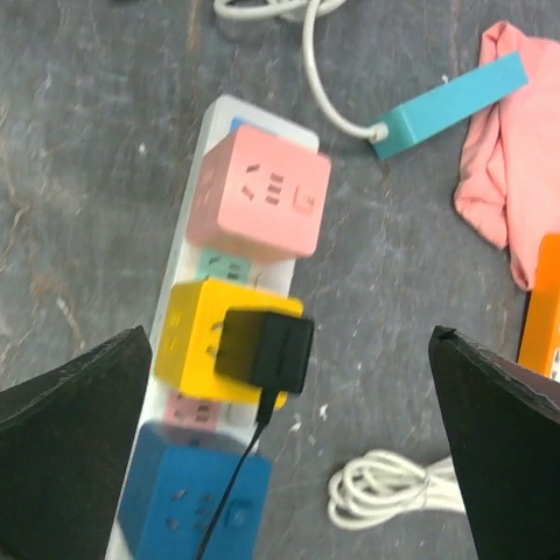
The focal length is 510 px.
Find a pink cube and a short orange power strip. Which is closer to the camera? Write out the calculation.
Pink cube: pixel (257, 212), depth ≈ 26.5 cm
Short orange power strip: pixel (555, 327), depth ≈ 46.3 cm
Depths: 26.5 < 46.3
Answer: pink cube
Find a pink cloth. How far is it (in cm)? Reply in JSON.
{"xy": [548, 142], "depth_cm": 49.4}
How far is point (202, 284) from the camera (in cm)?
25.1
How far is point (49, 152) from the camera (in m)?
0.30
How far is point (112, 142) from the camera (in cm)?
31.7
